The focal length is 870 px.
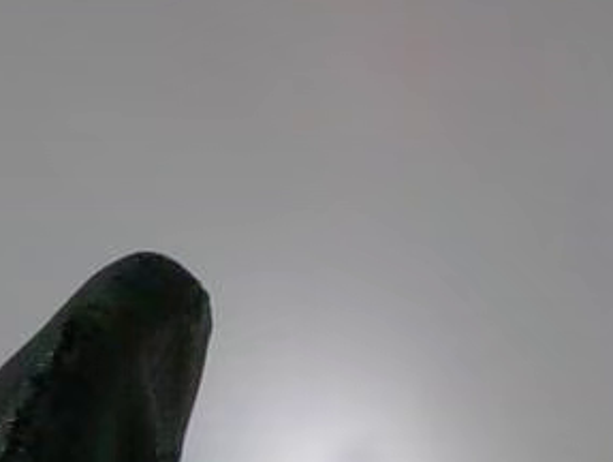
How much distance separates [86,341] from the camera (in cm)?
7.9

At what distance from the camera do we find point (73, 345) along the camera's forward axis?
0.078 meters

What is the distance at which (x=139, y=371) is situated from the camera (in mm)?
84

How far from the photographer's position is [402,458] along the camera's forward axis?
7.53 inches

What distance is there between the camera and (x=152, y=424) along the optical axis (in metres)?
0.087

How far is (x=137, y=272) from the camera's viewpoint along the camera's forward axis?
94mm

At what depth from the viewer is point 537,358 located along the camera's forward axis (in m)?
0.206

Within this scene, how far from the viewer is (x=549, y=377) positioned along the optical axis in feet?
0.655
